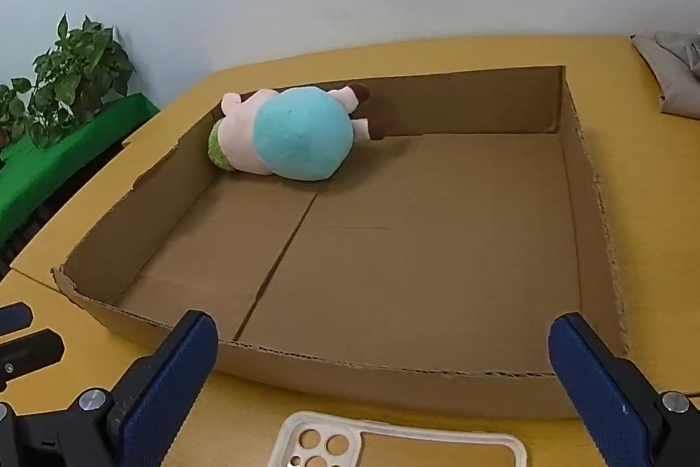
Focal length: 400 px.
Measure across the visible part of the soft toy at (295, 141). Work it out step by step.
Real size: about 10.0 cm
Endpoints: (293, 87), (297, 179)
Size in pixels = sqrt((297 - 293)^2 + (179 - 87)^2) = 92 px
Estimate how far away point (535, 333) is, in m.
0.25
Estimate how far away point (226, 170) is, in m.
0.52
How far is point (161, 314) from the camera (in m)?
0.33
